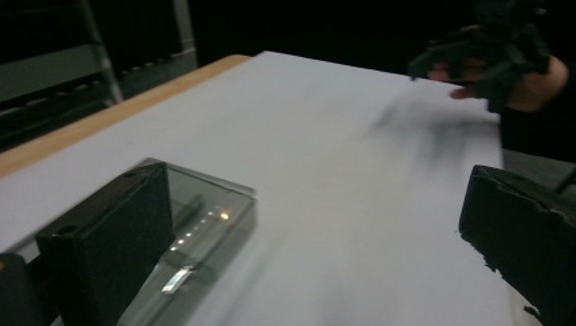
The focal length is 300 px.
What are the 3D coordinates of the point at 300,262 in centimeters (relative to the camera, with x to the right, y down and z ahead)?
(1.1, 8.4, 25.0)

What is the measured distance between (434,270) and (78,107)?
7.284 feet

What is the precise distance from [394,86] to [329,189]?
0.333 metres

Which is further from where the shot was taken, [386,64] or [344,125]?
[386,64]

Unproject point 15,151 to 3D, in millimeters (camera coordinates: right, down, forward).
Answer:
(-365, -16, 392)

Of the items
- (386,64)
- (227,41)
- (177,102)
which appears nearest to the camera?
(177,102)

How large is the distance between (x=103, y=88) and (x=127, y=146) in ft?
6.138

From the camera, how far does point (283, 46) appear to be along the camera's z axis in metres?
1.223

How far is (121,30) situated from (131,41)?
99 mm

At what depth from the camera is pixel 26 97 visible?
5.471 ft

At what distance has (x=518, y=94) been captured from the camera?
0.389 m

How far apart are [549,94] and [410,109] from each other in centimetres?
17.3

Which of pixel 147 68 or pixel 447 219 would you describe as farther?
pixel 147 68

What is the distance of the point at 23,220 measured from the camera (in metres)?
0.285

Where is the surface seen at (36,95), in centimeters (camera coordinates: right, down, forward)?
(-146.3, -39.3, 169.6)

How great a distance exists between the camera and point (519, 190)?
7.0 centimetres

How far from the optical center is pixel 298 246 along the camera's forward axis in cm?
26.4

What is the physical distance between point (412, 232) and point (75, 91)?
2176 mm

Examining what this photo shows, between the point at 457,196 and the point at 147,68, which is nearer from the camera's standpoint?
the point at 457,196

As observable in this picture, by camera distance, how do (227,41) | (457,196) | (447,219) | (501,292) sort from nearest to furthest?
(501,292)
(447,219)
(457,196)
(227,41)

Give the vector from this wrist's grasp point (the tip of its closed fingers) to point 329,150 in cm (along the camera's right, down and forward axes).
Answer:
(4.4, -2.5, 27.2)

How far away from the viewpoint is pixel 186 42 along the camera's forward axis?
258.1 centimetres

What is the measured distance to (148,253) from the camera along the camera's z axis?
0.248 ft

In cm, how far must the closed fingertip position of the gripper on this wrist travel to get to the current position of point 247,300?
15.2

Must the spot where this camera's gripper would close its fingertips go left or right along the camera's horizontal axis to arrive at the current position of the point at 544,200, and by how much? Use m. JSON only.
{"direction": "right", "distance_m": 0.048}

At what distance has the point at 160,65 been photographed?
2433mm

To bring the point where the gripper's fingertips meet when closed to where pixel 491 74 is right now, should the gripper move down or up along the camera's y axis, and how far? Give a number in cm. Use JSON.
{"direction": "up", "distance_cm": 10.1}
